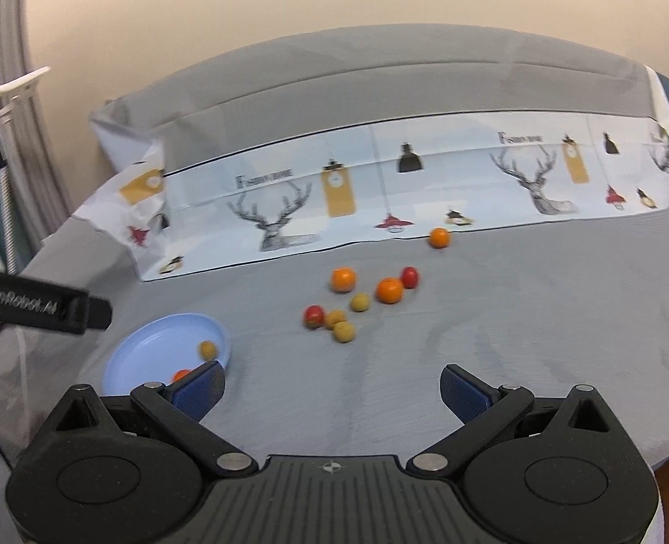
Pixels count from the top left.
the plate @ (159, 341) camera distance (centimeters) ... 44.5
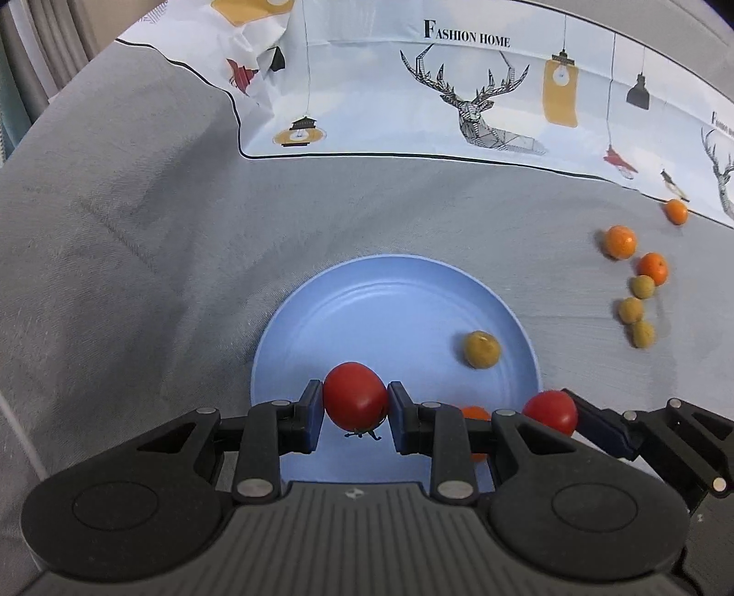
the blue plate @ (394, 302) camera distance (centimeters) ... 25.5
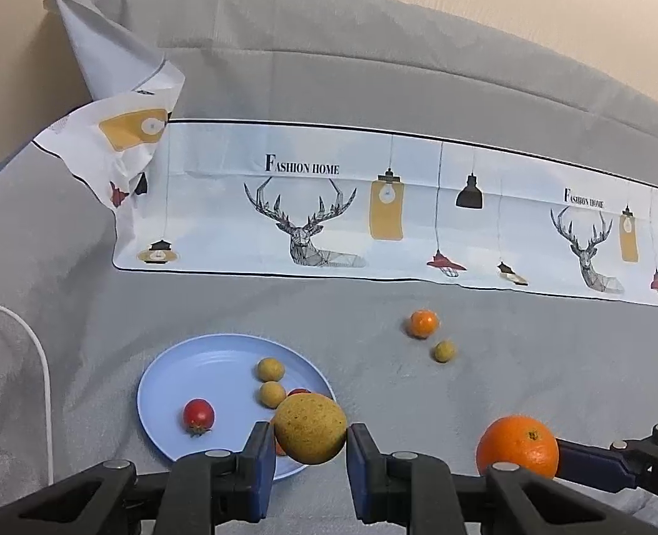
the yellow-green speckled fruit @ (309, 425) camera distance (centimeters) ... 13.9
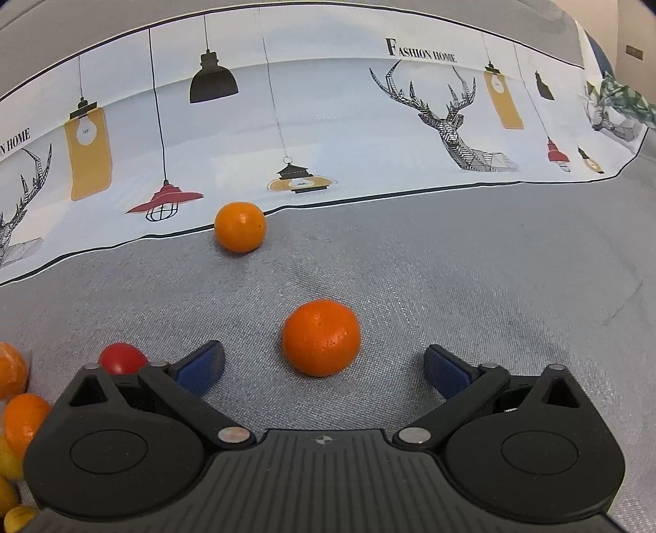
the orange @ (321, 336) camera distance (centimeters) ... 12.8
